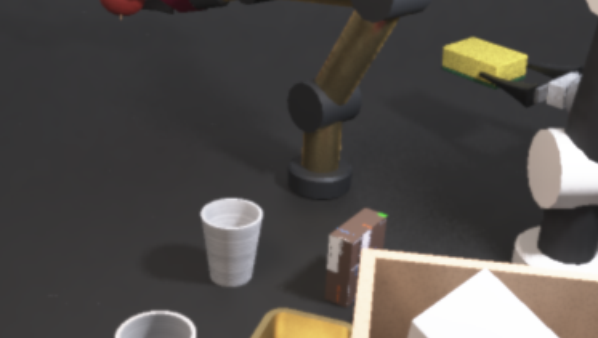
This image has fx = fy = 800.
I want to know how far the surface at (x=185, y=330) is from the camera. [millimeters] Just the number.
705
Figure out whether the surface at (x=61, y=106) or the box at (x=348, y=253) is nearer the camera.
box at (x=348, y=253)
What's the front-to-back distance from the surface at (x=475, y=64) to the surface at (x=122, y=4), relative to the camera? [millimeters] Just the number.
209
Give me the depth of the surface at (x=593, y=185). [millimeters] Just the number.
882
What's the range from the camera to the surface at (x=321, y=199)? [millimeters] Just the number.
1133
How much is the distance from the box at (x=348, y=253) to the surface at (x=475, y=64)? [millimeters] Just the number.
441
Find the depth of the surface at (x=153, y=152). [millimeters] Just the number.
1245
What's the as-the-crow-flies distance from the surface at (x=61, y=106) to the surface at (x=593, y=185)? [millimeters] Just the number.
904
